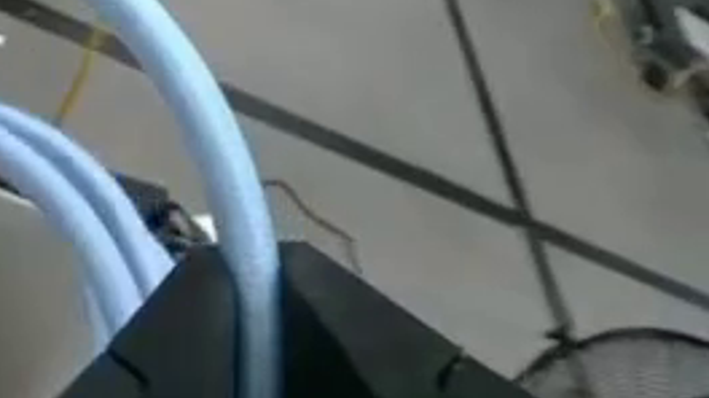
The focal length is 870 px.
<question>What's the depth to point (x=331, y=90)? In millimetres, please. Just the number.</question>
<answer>2142</answer>
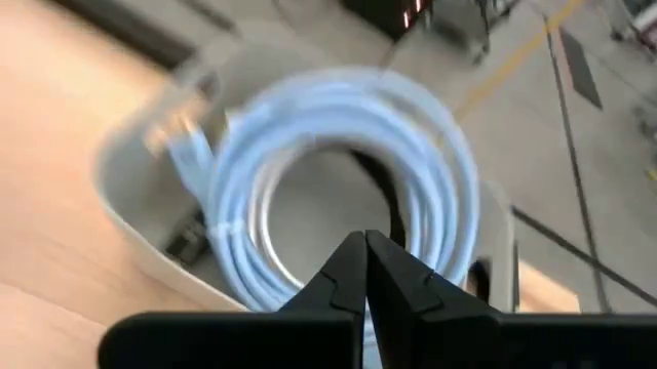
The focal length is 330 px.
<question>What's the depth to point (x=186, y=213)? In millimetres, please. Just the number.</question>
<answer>202</answer>
